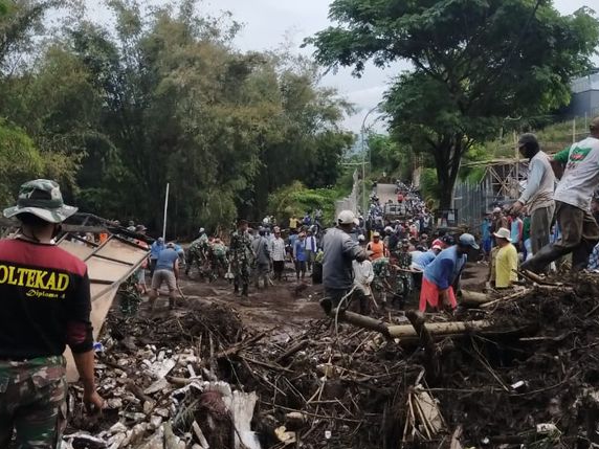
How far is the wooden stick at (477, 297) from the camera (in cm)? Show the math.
Edge pixels: (460, 295), (492, 299)
Physical size ≈ 27.5 cm
Apparent size = √((492 - 460)² + (299 - 295)²) = 32 px
Focal length ≈ 710 px
Distance from the camera = focal length × physical size / apparent size = 710 × 27.5 / 32 = 610.2 cm
